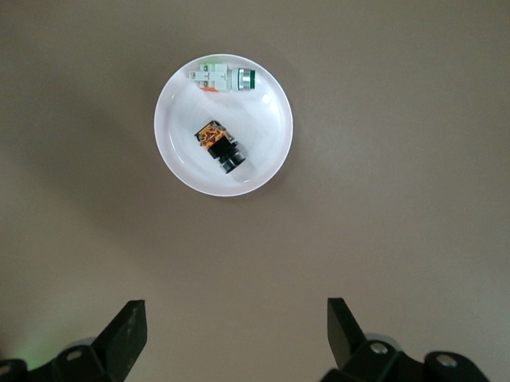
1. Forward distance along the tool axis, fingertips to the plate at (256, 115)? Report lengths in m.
0.263m.
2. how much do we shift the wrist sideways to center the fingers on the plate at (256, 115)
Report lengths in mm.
From here, 12mm right.
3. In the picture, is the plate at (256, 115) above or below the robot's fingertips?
The plate at (256, 115) appears above the robot's fingertips in the picture.
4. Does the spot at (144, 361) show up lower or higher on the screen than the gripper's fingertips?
In the photo, the spot at (144, 361) appears lower than the gripper's fingertips.
